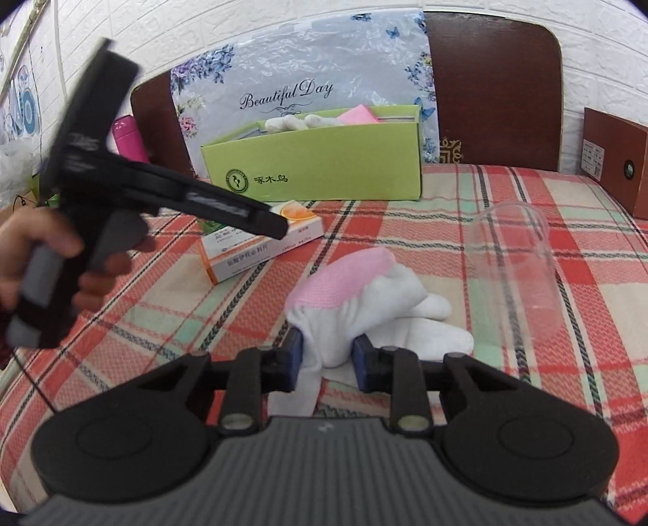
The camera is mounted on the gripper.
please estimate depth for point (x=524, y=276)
20 centimeters
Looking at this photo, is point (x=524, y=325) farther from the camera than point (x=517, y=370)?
yes
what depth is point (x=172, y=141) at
56 centimeters
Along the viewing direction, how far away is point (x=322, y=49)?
38 centimeters
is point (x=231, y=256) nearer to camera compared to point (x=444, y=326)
no
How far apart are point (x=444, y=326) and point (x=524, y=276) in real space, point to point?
12 centimeters
